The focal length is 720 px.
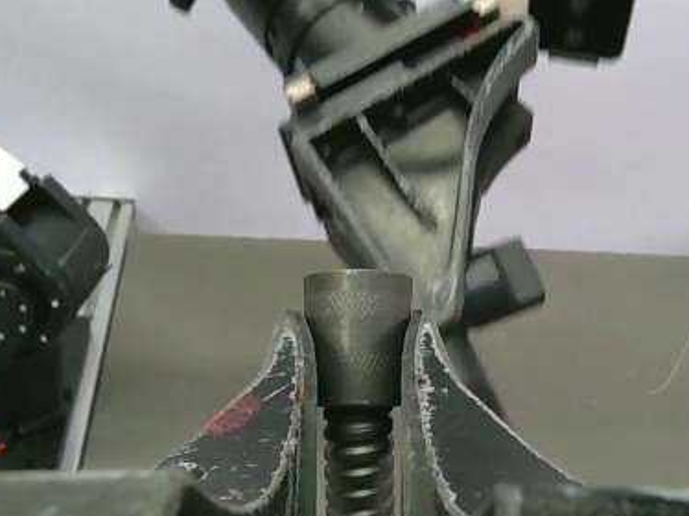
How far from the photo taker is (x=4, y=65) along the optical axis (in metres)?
0.659

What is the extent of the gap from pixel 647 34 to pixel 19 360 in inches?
25.53

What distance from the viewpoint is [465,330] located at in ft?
0.777

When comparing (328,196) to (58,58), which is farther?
(58,58)

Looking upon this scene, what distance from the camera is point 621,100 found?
75.5cm

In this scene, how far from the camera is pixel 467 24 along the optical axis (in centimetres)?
26.8

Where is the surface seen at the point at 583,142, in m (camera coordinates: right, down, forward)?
(0.262, -0.126, 0.774)

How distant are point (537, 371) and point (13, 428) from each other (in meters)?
0.385

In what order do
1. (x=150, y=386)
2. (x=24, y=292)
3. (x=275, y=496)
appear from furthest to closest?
(x=150, y=386)
(x=24, y=292)
(x=275, y=496)

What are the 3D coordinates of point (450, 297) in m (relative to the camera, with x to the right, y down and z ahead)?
(0.034, 0.012, 0.228)

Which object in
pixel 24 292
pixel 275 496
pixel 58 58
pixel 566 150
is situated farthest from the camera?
pixel 566 150

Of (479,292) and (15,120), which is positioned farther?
(15,120)

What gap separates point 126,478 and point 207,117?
2.296 feet

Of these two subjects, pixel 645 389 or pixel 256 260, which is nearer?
pixel 645 389

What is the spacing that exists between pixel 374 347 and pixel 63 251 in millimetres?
321

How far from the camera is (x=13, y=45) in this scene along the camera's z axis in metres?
0.651

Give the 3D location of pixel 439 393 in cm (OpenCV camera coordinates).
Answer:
(1.4, 2.0, 10.5)

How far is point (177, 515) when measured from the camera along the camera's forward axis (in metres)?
0.034

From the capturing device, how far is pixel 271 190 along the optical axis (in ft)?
2.491

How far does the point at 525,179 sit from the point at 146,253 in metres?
0.406

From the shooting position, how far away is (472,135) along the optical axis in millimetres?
247

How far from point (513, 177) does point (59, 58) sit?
0.468 m

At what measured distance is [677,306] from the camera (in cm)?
71.1
